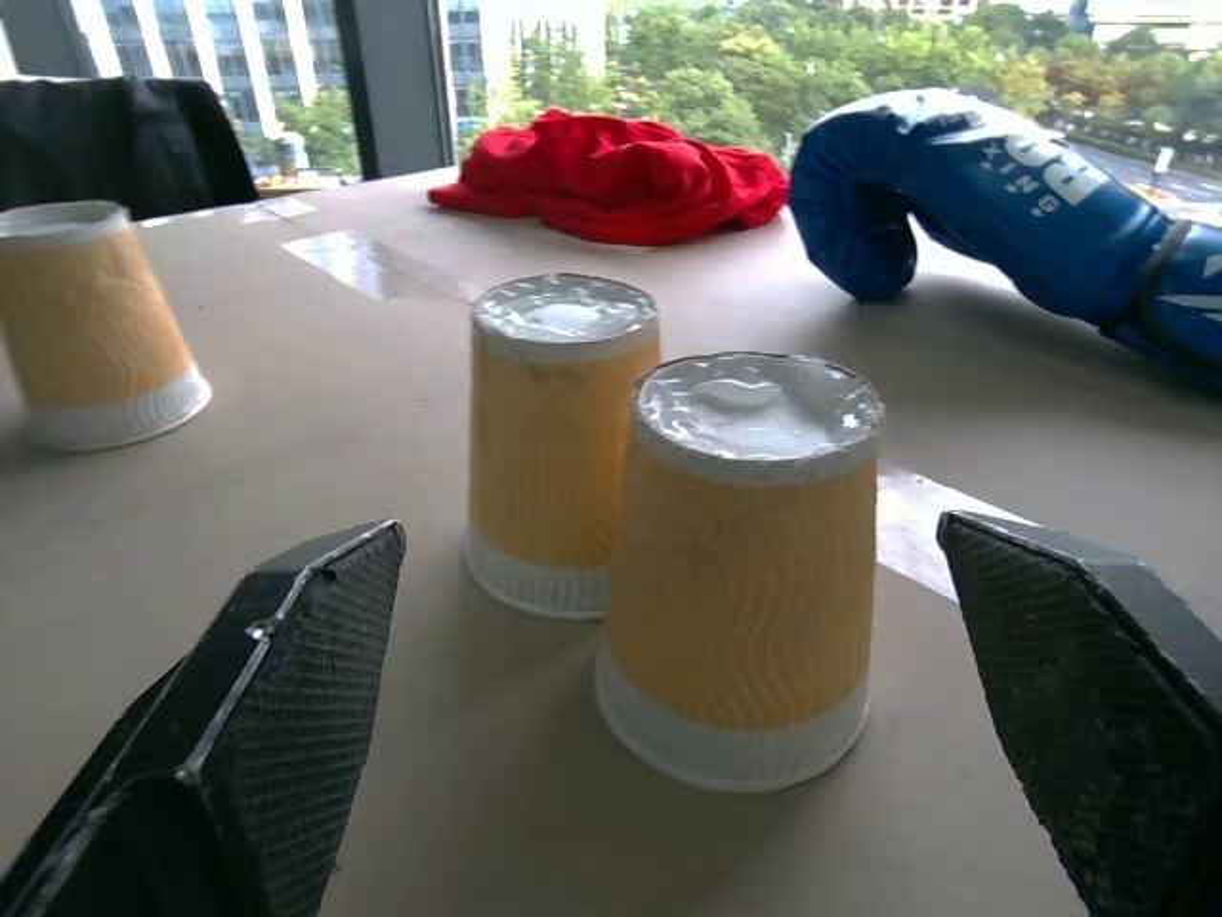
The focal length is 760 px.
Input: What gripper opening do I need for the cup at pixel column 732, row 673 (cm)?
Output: approx. 5.7 cm
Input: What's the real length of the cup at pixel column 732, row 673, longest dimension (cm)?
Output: approx. 9.8 cm
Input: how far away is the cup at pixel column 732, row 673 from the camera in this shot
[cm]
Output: approx. 16.0 cm
